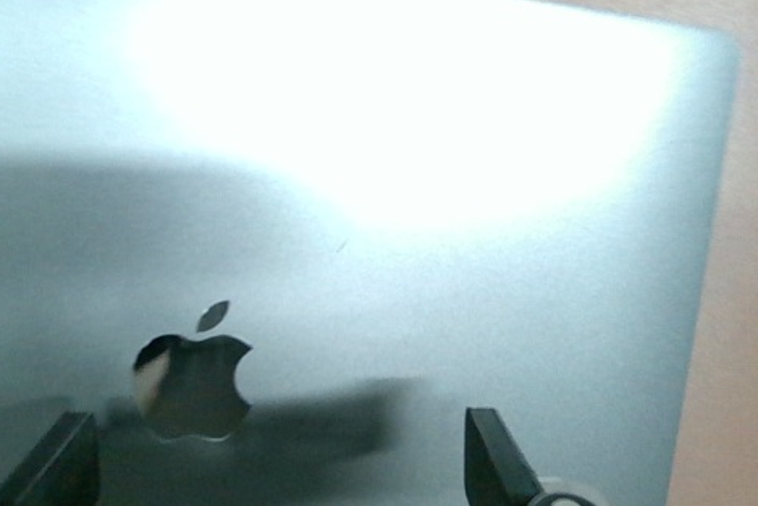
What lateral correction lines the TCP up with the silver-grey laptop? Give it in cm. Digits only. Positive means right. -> -5.1
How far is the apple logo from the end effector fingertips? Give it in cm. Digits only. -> 2.9
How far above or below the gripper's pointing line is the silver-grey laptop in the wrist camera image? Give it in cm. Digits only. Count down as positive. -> -7.4
